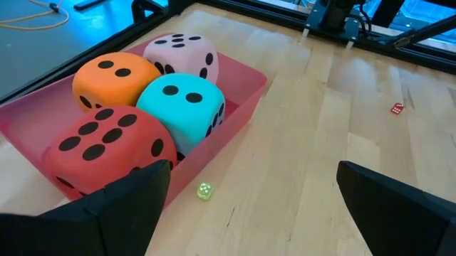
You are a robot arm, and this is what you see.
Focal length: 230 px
1. Which side of centre would the pink tray at (37, 116) appear on in a copy of this photo wrongly mirrored left-to-right twice, right or left?
left
2. If this image were rotated 180 degrees, which side of the gripper would the orange die at (115, 91) be on, right or left?
right
3. Which way, leftward or rightward in the camera's view, must the orange die at (115, 91) be slid to knock into the tiny yellow-green die at (204, 189)?
rightward
4. Suppose a detector swapped the horizontal pixel positions of the tiny yellow-green die at (204, 189) and the red die at (117, 139), with x growing rightward. Would the x-value it gives the tiny yellow-green die at (204, 189) be too small or too large?
too small
5. Which edge of the image, right or left, is the gripper closer to than the red die at (117, 139) is?
right
6. With scissors working up from the picture's bottom, which of the red die at (117, 139) or the orange die at (115, 91) do they reach first?
the red die
